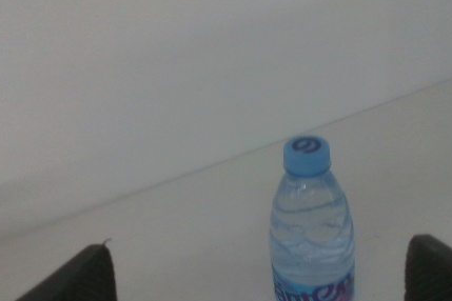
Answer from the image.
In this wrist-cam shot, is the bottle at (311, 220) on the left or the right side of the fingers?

right

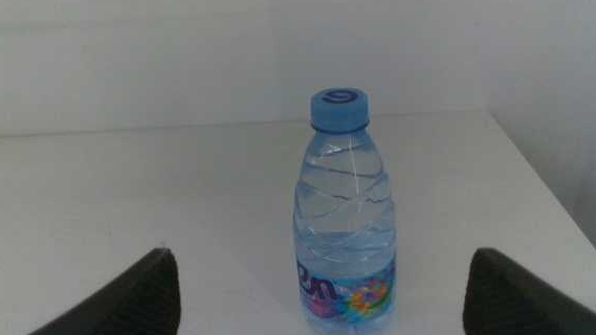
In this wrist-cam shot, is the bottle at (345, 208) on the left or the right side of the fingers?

right

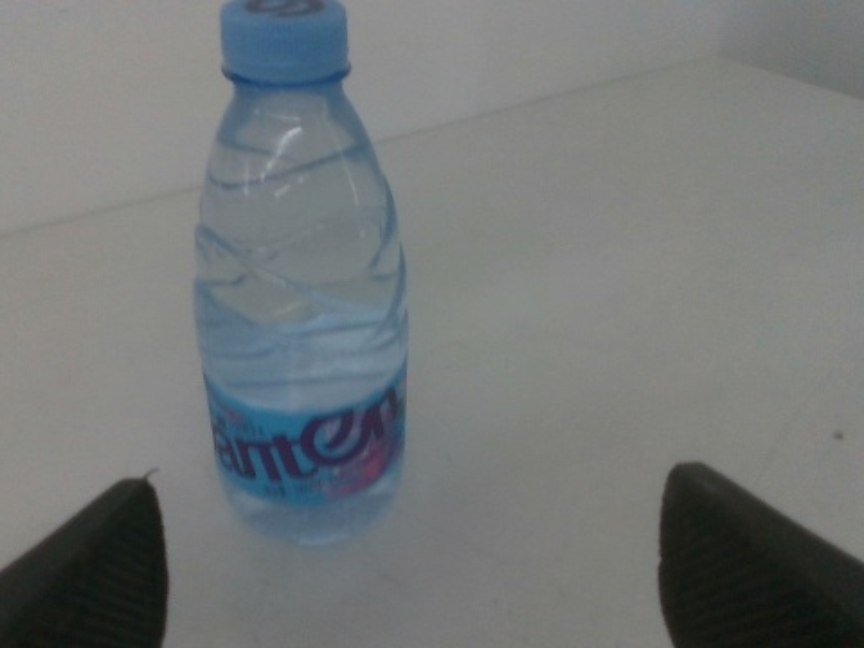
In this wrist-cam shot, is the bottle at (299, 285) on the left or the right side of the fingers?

left

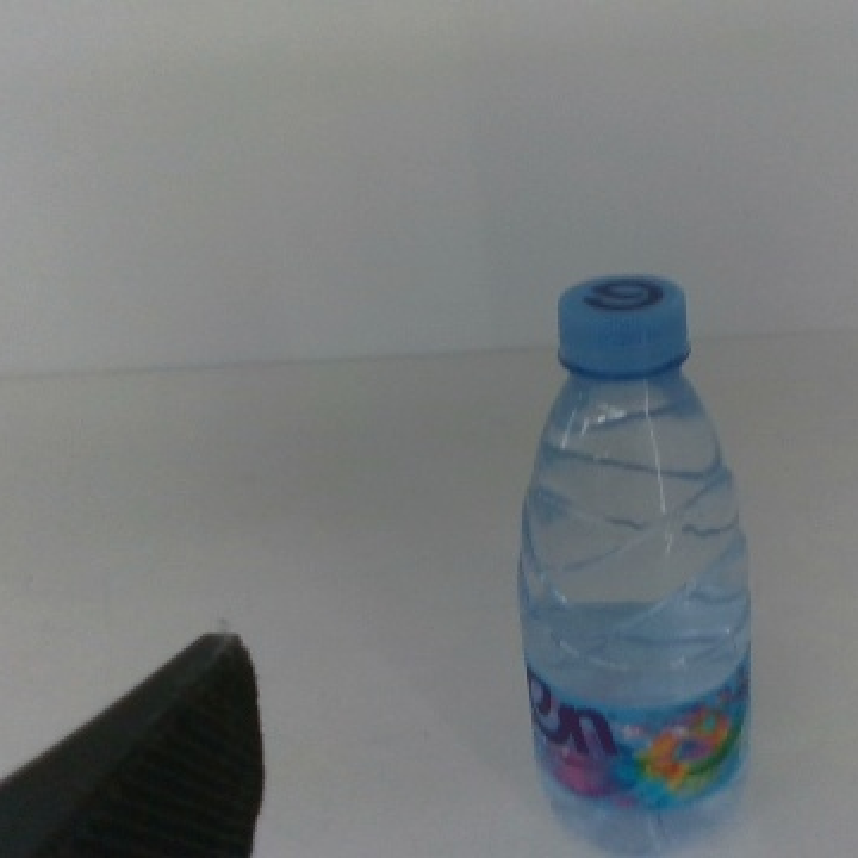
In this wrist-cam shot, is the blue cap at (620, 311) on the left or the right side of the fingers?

right

